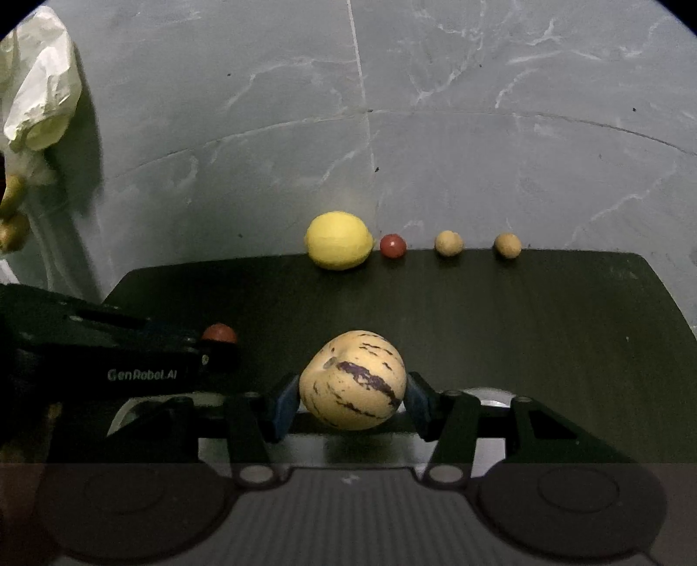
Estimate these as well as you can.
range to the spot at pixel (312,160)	0.277 meters
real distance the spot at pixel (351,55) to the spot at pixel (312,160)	0.105 meters
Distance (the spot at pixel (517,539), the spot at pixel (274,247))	0.346 meters
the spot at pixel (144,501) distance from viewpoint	0.040 meters
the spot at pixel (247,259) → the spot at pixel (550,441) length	0.341 meters
